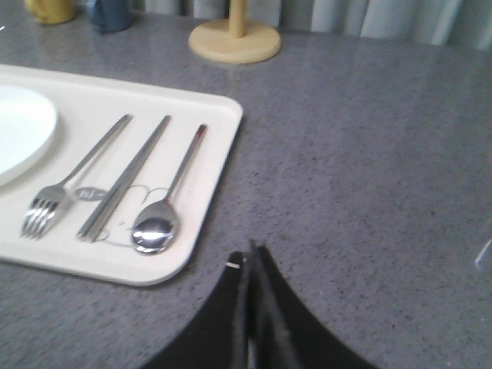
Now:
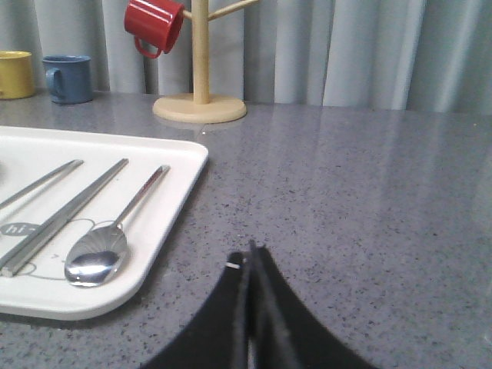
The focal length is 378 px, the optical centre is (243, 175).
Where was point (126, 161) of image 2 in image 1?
[169, 117]
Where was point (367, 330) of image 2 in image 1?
[358, 303]
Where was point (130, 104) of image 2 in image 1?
[165, 33]
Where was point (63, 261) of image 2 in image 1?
[128, 229]
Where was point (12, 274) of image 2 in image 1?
[92, 241]
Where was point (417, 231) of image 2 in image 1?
[418, 209]
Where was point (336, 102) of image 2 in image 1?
[375, 32]
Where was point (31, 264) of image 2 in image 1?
[105, 230]
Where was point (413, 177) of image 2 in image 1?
[431, 143]
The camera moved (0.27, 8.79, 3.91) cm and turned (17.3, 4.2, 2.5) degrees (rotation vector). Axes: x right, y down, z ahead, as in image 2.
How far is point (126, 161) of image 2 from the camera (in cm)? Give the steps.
In image 1: (169, 117)
Lens distortion: small
With the camera's turn undone = (169, 117) rotated by (-17.3, -4.2, -2.5) degrees = (139, 236)
Parallax in y = 236 - 161 = 75 px
Pixels from centre = 236 - 175 = 61 px
Depth = (focal length * move down - pixels from centre * move ahead) / parallax = (378 * 8.79 - 61 * 3.91) / 75 = (3322.62 - 238.51) / 75 = 3084.11 / 75 = 41.1 cm
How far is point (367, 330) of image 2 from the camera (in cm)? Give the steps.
In image 1: (358, 303)
Lens distortion: small
With the camera's turn undone = (358, 303) rotated by (-17.3, -4.2, -2.5) degrees = (353, 439)
Parallax in y = 439 - 330 = 109 px
Pixels from centre = 439 - 175 = 264 px
Depth = (focal length * move down - pixels from centre * move ahead) / parallax = (378 * 8.79 - 264 * 3.91) / 109 = (3322.62 - 1032.24) / 109 = 2290.38 / 109 = 21.0 cm
